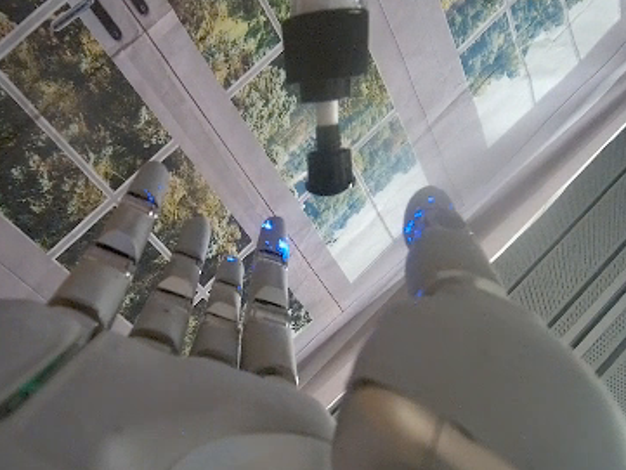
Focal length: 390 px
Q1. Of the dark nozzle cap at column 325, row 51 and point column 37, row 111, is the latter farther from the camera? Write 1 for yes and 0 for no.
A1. 1

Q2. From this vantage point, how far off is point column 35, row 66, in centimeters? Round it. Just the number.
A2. 45

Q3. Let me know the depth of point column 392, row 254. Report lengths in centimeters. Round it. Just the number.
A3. 79

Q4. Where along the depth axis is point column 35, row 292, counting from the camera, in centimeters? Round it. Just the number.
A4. 51

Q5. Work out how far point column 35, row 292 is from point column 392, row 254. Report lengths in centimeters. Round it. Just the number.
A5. 62

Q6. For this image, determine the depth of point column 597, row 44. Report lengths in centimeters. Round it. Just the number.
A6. 89

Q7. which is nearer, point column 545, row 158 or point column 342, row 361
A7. point column 342, row 361

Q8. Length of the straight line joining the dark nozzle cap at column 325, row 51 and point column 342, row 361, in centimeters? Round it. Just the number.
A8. 71

